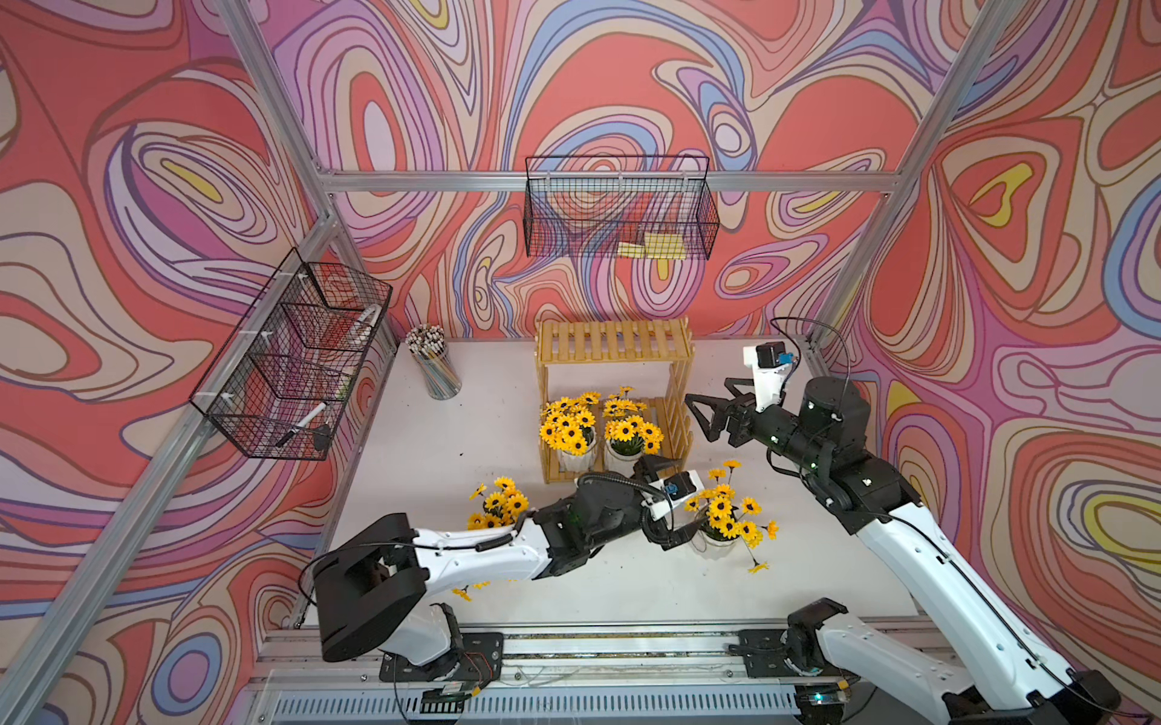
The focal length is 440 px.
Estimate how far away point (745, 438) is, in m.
0.63
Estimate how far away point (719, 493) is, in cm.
76.7
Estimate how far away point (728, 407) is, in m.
0.60
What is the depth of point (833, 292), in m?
1.16
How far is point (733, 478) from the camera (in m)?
0.81
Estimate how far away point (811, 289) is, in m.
1.16
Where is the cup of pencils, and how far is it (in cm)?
(433, 344), 96.4 cm
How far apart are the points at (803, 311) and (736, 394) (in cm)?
65.5
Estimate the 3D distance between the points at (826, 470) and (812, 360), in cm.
78.8
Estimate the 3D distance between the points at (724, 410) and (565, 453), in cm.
39.7
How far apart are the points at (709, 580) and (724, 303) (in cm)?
69.8
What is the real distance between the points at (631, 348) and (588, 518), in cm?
36.7
